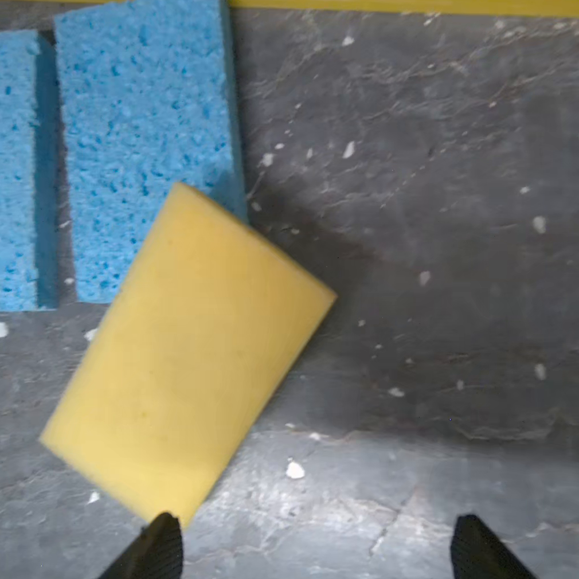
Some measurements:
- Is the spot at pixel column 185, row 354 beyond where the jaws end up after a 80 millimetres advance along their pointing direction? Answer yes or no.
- no
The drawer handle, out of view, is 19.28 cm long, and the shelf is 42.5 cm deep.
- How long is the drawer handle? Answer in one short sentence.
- The drawer handle is 19.28 cm long.
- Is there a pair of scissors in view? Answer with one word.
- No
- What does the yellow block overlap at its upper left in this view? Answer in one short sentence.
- The yellow block overlaps a corner of a blue sponge.
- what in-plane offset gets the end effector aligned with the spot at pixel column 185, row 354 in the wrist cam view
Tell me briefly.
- Move 48 millimetres to the left and 8 millimetres up.
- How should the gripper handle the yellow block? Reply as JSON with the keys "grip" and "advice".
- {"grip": "gentle", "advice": "Line the fingers up with two opposite sides and close slowly, as it looks soft and may squash."}
